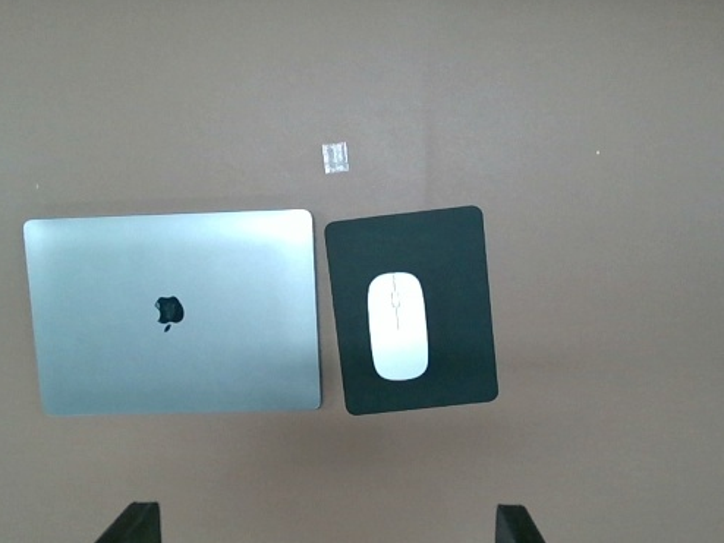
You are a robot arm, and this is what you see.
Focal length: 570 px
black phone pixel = Not in frame.
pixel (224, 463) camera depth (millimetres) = 611
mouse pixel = (399, 325)
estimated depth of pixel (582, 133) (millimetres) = 576
